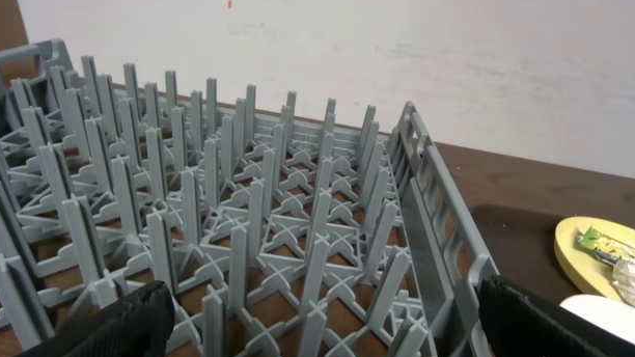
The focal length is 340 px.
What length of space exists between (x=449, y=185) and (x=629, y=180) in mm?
571

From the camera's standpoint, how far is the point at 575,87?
0.55 meters

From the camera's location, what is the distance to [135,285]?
10.10 inches

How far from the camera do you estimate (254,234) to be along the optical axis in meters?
0.28

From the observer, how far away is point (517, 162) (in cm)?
60.0

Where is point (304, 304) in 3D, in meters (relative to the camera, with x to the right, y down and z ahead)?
(-0.009, 0.091, 0.245)

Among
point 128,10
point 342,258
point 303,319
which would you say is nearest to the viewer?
point 303,319

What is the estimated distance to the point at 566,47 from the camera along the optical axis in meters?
0.52

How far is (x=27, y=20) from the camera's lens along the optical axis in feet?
1.81

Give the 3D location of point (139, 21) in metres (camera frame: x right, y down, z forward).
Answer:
(-0.287, -0.254, 0.543)

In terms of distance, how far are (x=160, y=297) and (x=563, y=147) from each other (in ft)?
2.35

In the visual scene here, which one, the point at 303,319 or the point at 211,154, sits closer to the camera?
the point at 303,319

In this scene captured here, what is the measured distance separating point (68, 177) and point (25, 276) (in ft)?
0.40

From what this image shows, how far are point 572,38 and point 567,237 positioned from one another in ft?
1.07

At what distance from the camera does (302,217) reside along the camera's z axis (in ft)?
1.17

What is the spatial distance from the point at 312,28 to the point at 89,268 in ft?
1.47

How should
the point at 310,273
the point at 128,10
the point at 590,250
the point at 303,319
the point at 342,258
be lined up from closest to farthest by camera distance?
the point at 310,273 → the point at 303,319 → the point at 342,258 → the point at 590,250 → the point at 128,10

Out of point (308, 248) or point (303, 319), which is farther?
point (308, 248)

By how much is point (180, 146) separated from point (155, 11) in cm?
31.0

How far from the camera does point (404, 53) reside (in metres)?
0.54

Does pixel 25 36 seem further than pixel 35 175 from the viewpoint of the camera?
Yes

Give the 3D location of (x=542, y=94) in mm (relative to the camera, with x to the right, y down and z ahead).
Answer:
(380, -141, 558)

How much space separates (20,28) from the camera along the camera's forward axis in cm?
55.1
